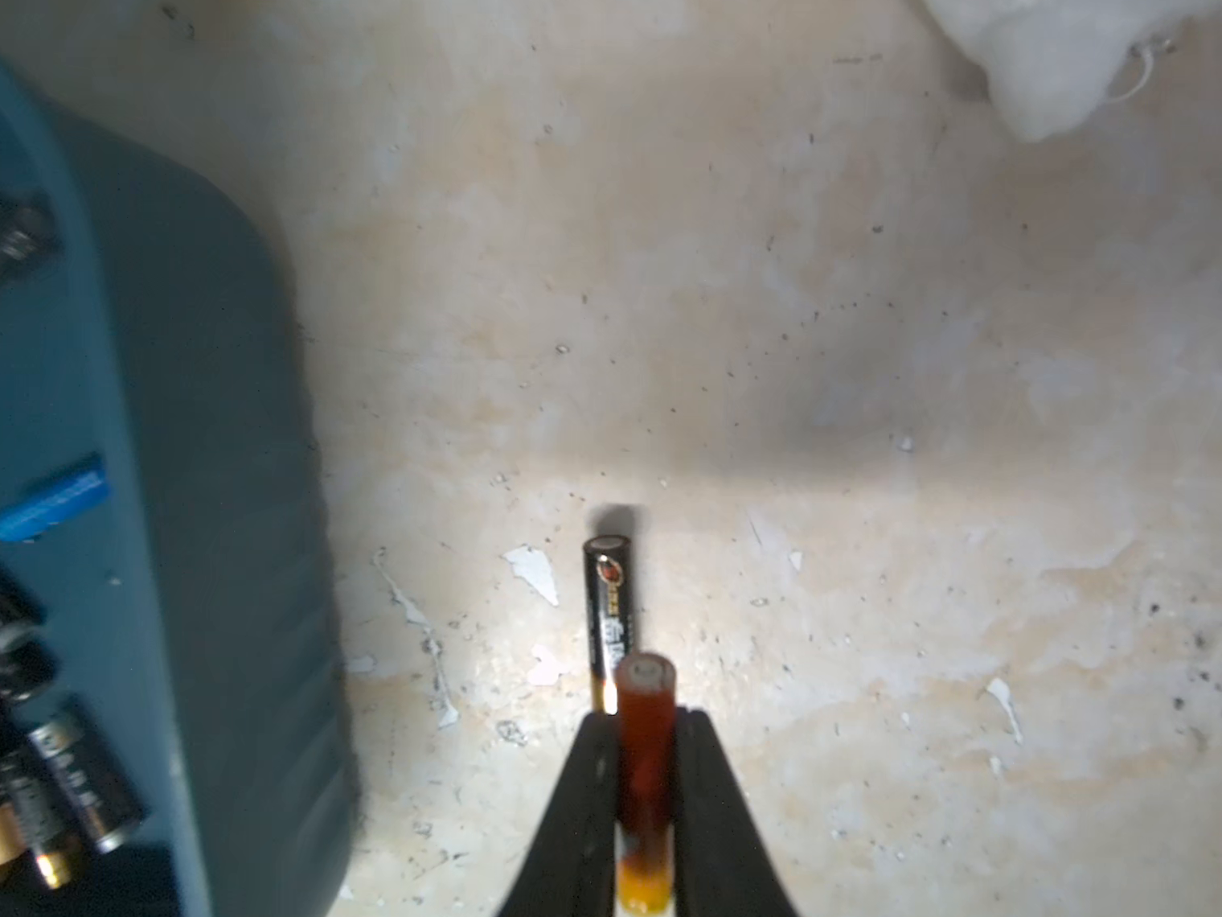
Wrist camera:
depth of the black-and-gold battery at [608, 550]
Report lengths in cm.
14.9
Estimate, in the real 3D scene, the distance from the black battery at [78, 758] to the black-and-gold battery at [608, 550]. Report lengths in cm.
17.9
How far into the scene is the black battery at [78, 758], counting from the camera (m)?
0.168
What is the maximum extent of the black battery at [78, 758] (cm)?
4.2
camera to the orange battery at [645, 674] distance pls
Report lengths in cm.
8.6
